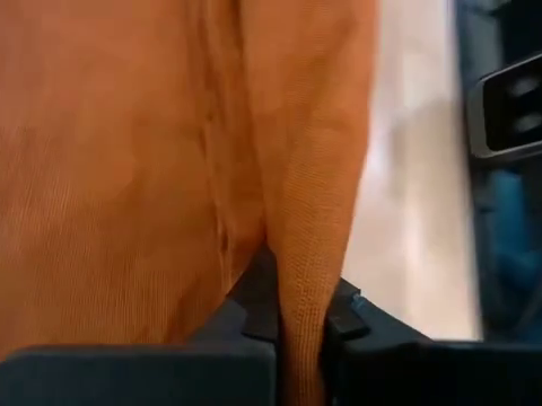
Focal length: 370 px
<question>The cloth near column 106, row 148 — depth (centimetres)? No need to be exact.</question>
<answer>11 cm</answer>
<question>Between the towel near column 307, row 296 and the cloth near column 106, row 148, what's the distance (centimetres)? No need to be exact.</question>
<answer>7 cm</answer>
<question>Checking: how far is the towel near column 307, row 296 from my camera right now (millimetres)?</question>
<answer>75 mm</answer>
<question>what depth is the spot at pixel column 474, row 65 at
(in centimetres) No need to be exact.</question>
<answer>22 cm</answer>
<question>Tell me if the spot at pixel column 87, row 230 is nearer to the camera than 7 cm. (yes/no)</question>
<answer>no</answer>
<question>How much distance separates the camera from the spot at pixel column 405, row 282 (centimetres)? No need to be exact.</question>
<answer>16 cm</answer>
